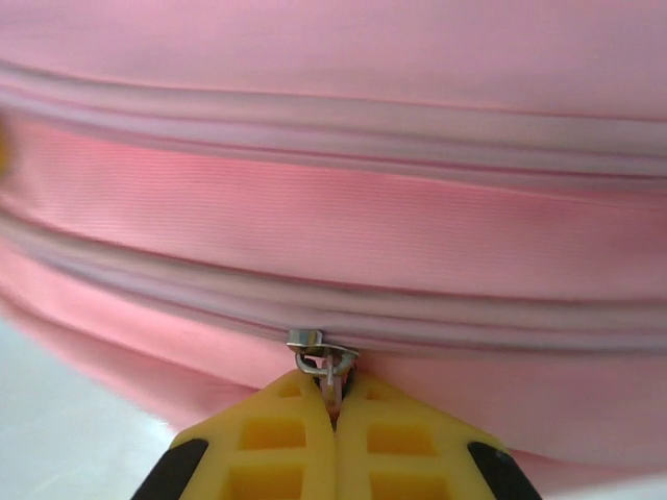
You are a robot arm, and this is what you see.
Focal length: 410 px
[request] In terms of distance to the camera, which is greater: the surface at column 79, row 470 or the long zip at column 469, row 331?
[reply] the surface at column 79, row 470
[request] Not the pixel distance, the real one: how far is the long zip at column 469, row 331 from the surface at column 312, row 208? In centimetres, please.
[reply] It comes to 3.7 cm.
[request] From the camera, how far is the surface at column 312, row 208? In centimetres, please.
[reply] Its depth is about 7.9 cm.
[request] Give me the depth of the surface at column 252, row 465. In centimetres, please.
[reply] The depth is 5.8 cm.
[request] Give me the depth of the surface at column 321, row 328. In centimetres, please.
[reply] Estimated at 8.1 cm.
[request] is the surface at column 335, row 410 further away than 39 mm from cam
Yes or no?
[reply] yes
